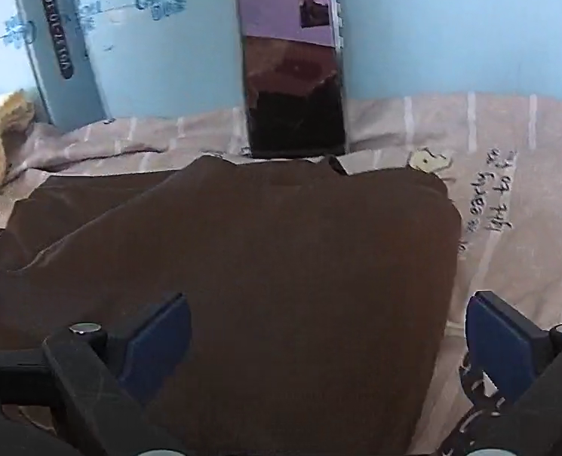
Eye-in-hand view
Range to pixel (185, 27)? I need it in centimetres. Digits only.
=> 41.9
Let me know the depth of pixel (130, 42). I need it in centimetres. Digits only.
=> 43.5
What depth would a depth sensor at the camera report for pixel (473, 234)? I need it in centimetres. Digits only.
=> 27.2
